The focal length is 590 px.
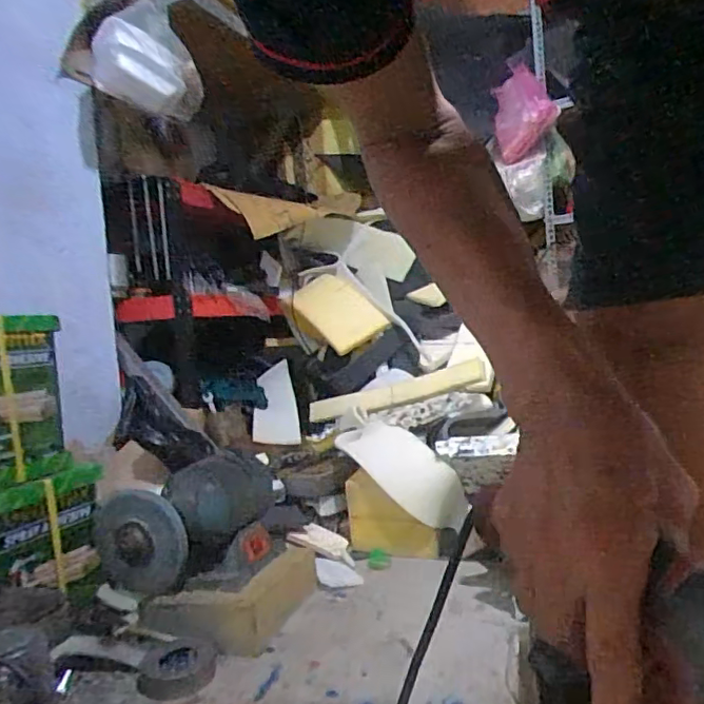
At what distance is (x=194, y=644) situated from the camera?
0.941 metres

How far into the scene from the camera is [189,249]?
174.1cm

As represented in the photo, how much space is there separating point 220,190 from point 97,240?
383 millimetres

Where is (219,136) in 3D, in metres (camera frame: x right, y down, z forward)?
(-0.472, -0.768, 2.112)

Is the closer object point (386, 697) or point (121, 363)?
point (386, 697)

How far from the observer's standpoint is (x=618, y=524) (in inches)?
10.23

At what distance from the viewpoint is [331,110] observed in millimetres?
2411

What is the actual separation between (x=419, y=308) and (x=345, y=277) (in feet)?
0.862

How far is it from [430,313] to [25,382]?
121.2 centimetres

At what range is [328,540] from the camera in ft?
4.444

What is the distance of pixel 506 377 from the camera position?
0.326m

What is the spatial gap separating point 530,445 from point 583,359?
0.167ft

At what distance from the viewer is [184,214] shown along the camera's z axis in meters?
1.663

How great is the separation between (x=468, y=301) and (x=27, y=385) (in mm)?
1008

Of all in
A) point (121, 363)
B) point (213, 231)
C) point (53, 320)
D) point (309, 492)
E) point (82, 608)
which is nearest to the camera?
point (82, 608)

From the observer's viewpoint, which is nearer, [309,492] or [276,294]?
[309,492]

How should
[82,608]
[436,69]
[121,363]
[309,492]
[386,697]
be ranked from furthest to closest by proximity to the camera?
[121,363], [309,492], [82,608], [386,697], [436,69]

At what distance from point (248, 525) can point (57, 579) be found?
1.069 ft

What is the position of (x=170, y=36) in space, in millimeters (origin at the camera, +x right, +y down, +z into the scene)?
(-472, -820, 1539)

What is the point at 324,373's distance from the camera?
186.7cm

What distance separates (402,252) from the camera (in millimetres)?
1985

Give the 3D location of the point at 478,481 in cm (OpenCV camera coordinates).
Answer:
(25.1, 25.5, 117.2)
